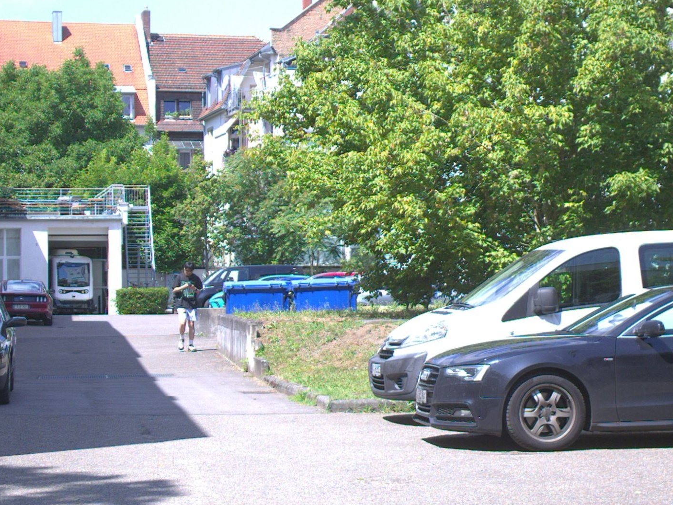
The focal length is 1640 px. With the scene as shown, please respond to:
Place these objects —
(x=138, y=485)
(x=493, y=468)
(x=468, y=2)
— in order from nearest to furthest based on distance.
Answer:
(x=138, y=485)
(x=493, y=468)
(x=468, y=2)

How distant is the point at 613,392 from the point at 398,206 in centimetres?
1155

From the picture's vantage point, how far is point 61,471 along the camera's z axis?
12441 millimetres

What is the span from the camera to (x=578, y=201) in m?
25.1

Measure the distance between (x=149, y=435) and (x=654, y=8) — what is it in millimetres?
13021

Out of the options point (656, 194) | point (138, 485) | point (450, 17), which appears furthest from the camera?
point (450, 17)

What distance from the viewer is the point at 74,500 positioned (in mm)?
10717

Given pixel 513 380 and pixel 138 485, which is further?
pixel 513 380

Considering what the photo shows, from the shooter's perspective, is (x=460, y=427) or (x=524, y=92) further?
(x=524, y=92)

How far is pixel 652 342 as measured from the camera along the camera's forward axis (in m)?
13.4

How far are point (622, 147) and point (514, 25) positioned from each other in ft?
9.76

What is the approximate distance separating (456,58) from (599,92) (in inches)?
242

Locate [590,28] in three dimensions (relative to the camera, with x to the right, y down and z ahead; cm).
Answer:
(373, -327, 2413)

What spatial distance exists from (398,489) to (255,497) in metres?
1.02

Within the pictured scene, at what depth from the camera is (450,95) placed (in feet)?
81.6

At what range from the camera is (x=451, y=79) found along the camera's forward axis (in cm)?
2471

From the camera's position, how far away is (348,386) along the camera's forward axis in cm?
2090

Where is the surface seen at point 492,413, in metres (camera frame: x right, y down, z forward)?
(1.26, 1.29, 13.26)

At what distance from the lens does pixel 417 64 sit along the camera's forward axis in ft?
87.8

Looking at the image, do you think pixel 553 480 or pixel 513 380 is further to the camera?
pixel 513 380

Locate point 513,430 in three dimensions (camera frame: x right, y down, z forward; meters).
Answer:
(1.43, 1.42, 13.22)

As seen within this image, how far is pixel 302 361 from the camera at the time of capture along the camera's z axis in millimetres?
24475

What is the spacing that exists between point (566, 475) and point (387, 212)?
1259cm
